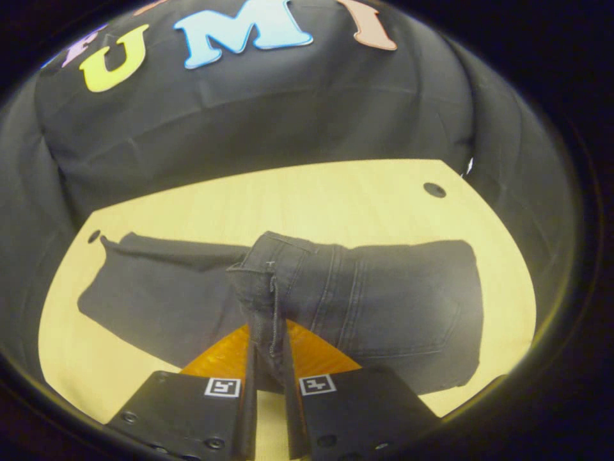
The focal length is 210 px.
How far from the spot at pixel x=107, y=131 is the spot at pixel x=363, y=104? Report lengths in inches.
Answer: Approximately 22.8 inches.
Guess how far the spot at pixel x=116, y=135 is from the lens. Report lengths in inches.
Answer: Depth: 10.9 inches.
what's the real distance the spot at pixel x=364, y=130 to the spot at pixel x=141, y=113
Report lengths in inches.
Answer: It comes to 20.0 inches.
